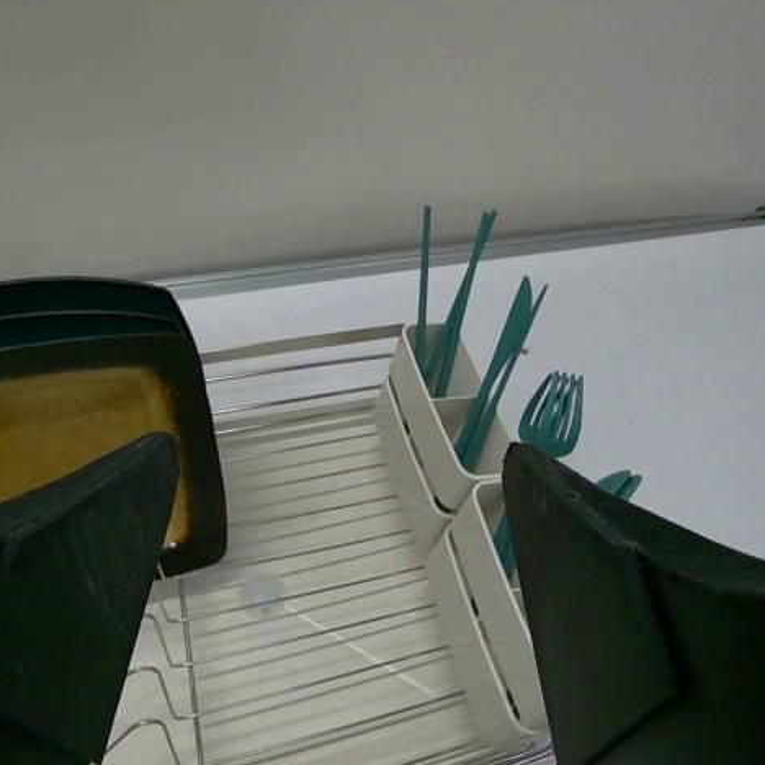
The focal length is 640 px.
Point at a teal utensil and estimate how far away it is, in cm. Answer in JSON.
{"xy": [550, 422], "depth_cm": 35.7}
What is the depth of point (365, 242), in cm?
76.9
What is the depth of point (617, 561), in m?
0.081
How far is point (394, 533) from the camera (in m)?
0.532
